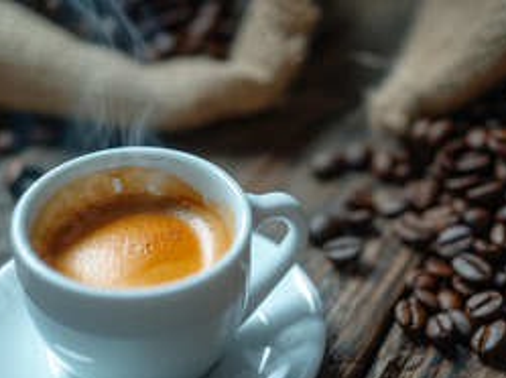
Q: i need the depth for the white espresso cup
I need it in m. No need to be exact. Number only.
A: 0.28
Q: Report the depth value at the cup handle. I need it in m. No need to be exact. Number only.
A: 0.33
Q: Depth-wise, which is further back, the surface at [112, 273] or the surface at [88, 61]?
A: surface at [88, 61]
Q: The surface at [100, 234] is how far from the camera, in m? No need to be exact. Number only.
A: 0.32
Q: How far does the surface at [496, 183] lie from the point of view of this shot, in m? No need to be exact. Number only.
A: 0.40
